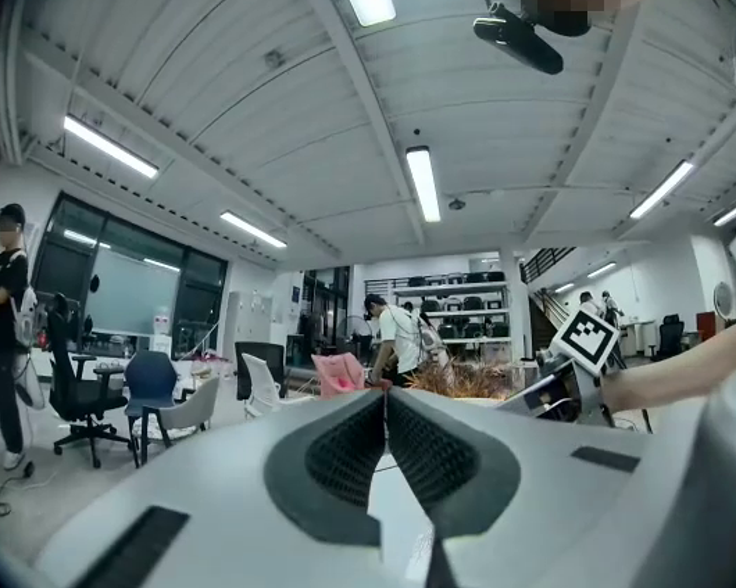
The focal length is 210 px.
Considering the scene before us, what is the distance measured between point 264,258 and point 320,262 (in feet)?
4.748

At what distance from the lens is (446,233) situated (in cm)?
351.6

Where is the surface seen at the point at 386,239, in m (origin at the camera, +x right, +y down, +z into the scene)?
(0.349, -1.036, 3.827)

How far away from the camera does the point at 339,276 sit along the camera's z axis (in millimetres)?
5200

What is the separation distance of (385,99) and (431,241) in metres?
2.781

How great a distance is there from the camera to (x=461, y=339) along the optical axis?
299.7 centimetres

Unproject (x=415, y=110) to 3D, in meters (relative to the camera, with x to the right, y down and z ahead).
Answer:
(0.389, -1.575, 1.388)

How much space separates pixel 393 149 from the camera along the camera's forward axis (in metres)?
1.605

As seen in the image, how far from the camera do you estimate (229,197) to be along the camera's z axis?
2569mm

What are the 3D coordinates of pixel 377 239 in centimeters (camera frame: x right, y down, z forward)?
(16.6, -103.8, 384.3)

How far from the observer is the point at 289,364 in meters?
4.979

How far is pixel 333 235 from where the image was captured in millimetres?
3743

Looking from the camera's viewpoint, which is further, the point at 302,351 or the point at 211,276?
the point at 302,351

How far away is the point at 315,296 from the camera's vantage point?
4943 millimetres

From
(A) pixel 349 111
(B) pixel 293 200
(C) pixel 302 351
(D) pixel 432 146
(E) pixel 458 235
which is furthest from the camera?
(C) pixel 302 351

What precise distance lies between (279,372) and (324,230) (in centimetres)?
252.7

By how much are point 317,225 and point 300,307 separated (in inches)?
89.33

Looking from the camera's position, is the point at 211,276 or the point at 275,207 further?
the point at 211,276

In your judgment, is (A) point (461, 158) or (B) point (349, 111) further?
(A) point (461, 158)

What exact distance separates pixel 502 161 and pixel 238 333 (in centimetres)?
509.5

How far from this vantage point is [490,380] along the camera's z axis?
355 millimetres

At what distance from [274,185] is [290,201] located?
1.260ft

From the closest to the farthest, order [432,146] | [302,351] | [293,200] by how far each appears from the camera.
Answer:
1. [432,146]
2. [293,200]
3. [302,351]
